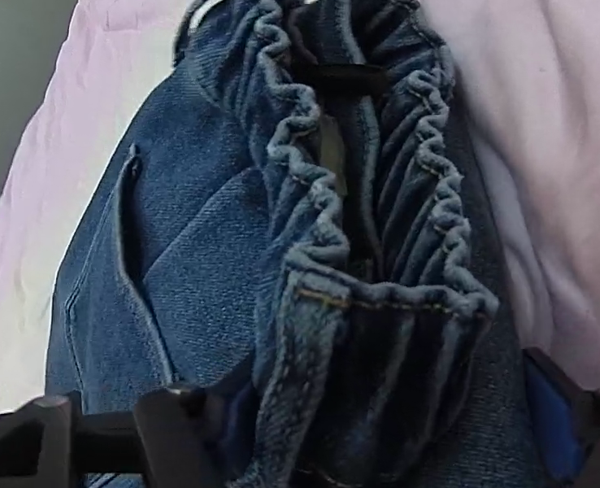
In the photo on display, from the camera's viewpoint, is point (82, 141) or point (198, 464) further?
point (82, 141)

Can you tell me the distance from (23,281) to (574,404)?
67.8cm

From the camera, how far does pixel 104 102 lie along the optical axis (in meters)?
0.57

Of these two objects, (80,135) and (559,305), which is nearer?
(559,305)

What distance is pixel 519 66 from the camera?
0.16 metres

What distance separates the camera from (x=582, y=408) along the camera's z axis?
0.287ft

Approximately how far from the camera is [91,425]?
0.09m

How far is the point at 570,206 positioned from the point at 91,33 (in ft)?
2.30

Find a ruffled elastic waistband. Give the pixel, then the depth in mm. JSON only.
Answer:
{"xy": [359, 177], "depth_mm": 131}

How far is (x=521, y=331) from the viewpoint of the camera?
13.7cm

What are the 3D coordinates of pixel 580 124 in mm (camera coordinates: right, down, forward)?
(70, -30, 138)

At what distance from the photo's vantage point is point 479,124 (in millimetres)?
166

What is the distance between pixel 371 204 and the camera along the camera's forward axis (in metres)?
0.13

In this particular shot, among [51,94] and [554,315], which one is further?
[51,94]

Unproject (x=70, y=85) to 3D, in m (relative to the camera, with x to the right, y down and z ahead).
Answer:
(-0.307, -0.200, 0.733)

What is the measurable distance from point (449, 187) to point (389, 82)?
0.03m

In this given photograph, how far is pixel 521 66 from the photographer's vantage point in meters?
0.16

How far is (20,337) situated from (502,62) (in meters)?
0.59
